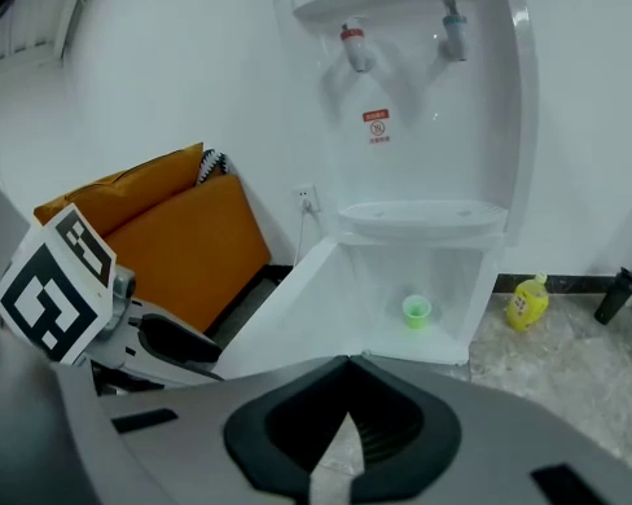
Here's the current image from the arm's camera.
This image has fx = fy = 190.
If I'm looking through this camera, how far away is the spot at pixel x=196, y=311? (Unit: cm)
58.7 cm

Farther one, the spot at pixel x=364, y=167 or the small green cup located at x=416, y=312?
the small green cup located at x=416, y=312

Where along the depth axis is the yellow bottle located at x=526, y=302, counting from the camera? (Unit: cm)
35.3 cm

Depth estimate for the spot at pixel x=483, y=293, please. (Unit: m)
0.293 m

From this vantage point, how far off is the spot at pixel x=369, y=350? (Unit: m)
0.497 m

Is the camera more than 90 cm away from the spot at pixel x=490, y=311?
no

